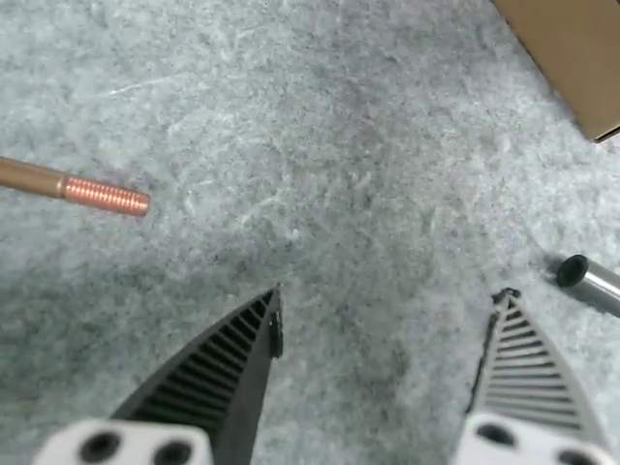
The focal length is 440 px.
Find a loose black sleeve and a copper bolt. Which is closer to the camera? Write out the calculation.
Loose black sleeve: at (592, 281), depth ≈ 20.4 cm
Copper bolt: at (77, 187), depth ≈ 15.6 cm
Compare the depths: 15.6 < 20.4
Answer: copper bolt
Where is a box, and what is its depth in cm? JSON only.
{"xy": [572, 47], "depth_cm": 23.4}
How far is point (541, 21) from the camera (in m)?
0.241
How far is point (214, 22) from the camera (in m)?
0.201
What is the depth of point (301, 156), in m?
0.194
